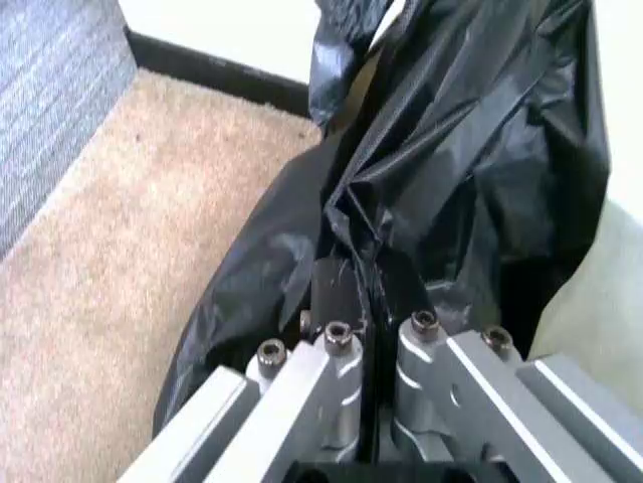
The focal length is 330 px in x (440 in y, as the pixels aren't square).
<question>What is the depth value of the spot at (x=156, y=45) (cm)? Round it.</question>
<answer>57 cm.</answer>
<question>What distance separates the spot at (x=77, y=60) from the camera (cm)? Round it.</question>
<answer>63 cm.</answer>
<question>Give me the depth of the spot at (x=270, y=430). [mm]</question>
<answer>63 mm.</answer>
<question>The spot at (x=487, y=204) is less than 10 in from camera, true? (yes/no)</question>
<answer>Yes.</answer>
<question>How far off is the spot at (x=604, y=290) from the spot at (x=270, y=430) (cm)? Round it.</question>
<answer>22 cm.</answer>
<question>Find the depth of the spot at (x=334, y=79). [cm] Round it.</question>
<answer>20 cm.</answer>
